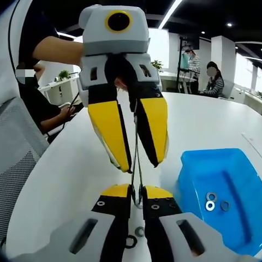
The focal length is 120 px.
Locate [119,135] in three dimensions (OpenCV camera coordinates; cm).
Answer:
(-0.7, 0.3, 6.8)

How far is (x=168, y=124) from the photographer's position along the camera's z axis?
1.003ft

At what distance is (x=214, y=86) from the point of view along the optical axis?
1.473 meters

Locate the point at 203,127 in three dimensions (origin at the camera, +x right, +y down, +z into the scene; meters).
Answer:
(0.211, -0.010, 0.287)

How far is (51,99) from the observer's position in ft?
8.965

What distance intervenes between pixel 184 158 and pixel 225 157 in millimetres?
87

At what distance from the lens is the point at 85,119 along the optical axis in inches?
13.75

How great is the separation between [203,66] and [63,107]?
4.765m

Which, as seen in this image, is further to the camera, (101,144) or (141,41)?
(101,144)

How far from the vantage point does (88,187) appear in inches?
5.99

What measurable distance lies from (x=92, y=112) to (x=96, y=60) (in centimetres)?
7.4

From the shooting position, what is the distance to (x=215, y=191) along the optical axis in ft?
0.402

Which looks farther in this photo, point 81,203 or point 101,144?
point 101,144

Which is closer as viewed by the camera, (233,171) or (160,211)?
(160,211)

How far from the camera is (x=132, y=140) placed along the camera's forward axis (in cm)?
24.9

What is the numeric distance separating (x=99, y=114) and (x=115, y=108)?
0.012 meters

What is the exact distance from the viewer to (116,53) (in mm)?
114

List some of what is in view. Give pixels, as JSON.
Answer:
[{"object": "tweezers", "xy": [136, 146]}]
